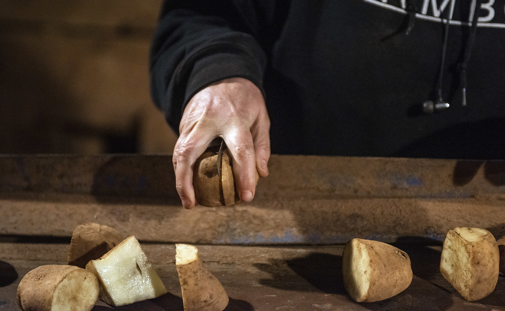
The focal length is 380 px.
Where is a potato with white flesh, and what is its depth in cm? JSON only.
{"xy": [126, 275], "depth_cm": 30.6}
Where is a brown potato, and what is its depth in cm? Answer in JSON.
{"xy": [470, 262], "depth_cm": 30.2}
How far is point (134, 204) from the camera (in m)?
0.430
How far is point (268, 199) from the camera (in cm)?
43.4
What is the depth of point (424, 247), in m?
0.397
